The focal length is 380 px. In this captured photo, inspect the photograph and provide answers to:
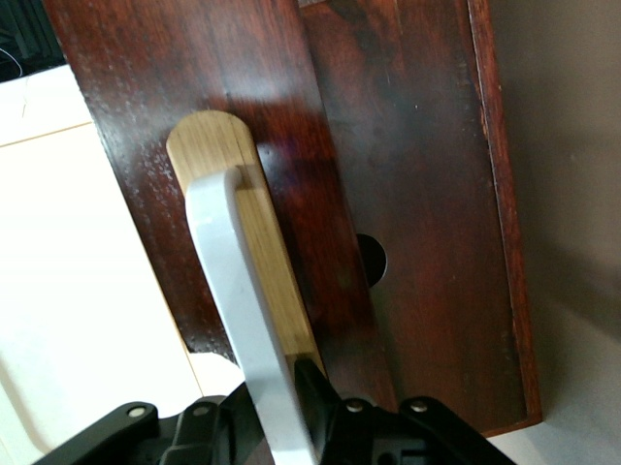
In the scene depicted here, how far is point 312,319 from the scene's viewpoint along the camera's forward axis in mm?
153

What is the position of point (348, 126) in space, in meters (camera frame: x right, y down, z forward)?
(0.022, -0.070, 0.236)

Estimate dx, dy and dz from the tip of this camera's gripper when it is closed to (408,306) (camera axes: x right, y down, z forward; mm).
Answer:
(80, -3, 104)

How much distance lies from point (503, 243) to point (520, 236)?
12 millimetres

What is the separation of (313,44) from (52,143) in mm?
176

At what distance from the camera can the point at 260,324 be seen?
0.116m

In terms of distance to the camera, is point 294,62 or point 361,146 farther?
point 361,146

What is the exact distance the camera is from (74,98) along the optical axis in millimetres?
231

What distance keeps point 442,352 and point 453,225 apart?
97 mm

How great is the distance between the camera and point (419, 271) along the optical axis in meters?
0.261

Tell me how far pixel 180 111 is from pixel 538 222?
0.212 m

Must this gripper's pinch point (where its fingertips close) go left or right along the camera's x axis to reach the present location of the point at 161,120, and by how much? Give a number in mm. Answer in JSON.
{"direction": "left", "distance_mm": 41}

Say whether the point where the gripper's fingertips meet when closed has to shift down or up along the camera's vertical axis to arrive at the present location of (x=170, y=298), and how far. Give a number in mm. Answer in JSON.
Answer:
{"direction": "up", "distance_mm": 28}

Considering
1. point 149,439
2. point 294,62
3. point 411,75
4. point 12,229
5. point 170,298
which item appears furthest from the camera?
point 12,229

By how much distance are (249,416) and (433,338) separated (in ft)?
0.643

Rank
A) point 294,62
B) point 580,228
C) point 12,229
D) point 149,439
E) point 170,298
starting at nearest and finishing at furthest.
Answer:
point 149,439, point 294,62, point 170,298, point 580,228, point 12,229

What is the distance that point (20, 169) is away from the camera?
24.3cm

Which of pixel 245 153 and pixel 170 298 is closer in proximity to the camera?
pixel 245 153

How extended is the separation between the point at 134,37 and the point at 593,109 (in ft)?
0.616

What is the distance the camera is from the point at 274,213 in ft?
0.438

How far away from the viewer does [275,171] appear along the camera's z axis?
13.5 cm

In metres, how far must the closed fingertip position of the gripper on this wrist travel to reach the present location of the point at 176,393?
0.171

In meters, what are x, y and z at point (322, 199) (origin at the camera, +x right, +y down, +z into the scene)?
(0.003, -0.014, 0.137)

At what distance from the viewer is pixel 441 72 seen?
0.746 ft

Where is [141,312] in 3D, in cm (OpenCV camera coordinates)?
(-12.5, 5.4, 27.1)

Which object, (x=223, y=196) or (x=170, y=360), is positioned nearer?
(x=223, y=196)

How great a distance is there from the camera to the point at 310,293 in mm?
149
